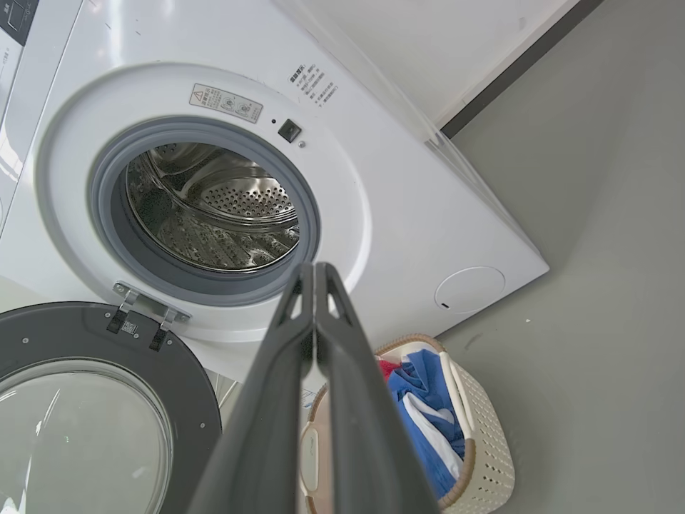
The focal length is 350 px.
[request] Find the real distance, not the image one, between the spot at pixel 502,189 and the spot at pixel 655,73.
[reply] My estimate is 0.321 metres.
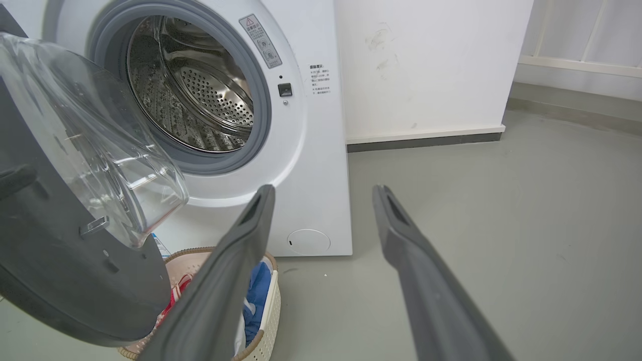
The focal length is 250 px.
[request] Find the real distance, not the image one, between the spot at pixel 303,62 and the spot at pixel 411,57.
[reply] My estimate is 0.692 metres.
